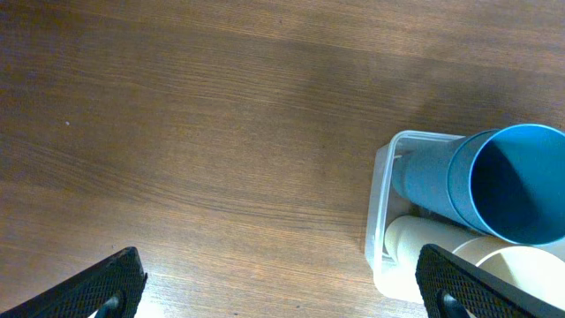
Question: left or right of the gripper, the blue cup?
Answer: Right.

Question: How far ahead along the tool axis is the blue cup from the TCP? Round it.
Answer: 0.19 m.

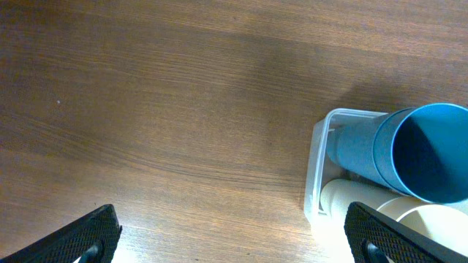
Question: left or right of the gripper, the blue cup?
Answer: Right.

Question: How far ahead along the tool axis is the blue cup from the TCP? Round it.
Answer: 0.18 m.

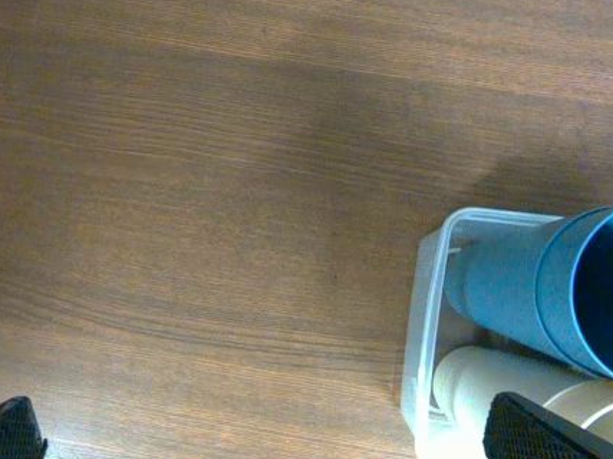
Question: left or right of the gripper, the blue cup?
Answer: Right.

Question: How far ahead along the tool axis is the blue cup from the TCP? Round it.
Answer: 0.19 m.

